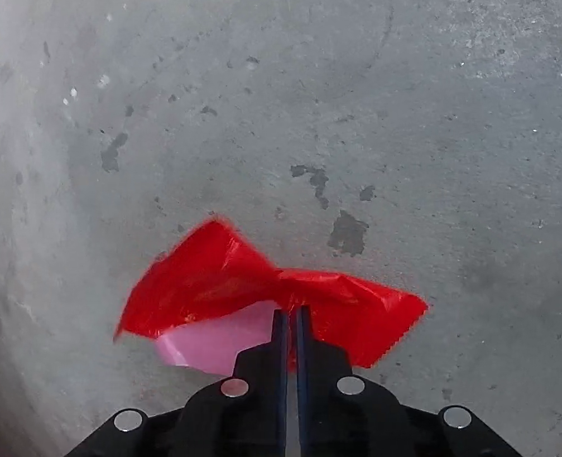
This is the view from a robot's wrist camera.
**depth check: point (135, 385) beyond point (531, 362)?**
yes

**Guess how far point (447, 391) is from the lens. A rough figure will do.**
5 inches

**i need the depth for point (242, 59)
A rough figure will do.**
5 inches

**How far does the camera sit from point (457, 136)? A rough figure will do.**
4 inches

